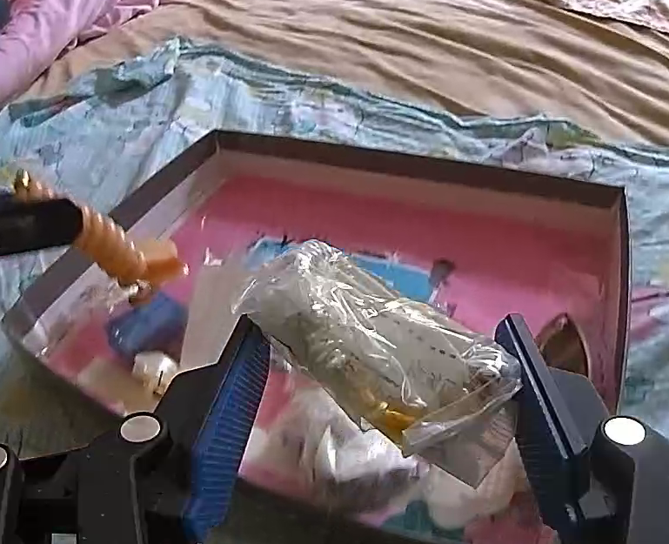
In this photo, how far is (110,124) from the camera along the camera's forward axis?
531mm

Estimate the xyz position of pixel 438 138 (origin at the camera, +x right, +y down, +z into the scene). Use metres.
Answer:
(0.083, -0.106, 0.412)

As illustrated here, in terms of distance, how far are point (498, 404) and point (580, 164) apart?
12.11 inches

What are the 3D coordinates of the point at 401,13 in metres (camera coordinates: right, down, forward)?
(0.088, -0.352, 0.665)

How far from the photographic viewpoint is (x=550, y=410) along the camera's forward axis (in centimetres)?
8.5

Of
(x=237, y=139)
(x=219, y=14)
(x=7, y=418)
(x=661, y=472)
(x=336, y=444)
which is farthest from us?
(x=219, y=14)

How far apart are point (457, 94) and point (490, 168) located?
0.19 meters

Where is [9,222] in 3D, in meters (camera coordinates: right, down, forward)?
(-0.109, -0.012, 0.154)

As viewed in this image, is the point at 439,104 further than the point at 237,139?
Yes

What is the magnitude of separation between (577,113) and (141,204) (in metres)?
0.36

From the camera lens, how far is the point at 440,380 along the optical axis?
10.2 cm

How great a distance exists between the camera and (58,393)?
0.27 metres

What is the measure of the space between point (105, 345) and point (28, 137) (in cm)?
36.2

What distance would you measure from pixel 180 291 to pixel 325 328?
22.7 cm

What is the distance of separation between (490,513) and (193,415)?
0.513 ft

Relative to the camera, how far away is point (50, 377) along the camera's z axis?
0.813 ft

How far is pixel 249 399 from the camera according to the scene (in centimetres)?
10.5

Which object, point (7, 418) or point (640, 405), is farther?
point (7, 418)

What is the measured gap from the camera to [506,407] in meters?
0.10

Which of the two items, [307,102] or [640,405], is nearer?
[640,405]

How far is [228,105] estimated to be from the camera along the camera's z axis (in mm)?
517

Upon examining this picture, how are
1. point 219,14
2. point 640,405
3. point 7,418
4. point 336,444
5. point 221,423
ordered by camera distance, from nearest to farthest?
1. point 221,423
2. point 336,444
3. point 640,405
4. point 7,418
5. point 219,14

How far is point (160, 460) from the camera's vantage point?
7.7 cm
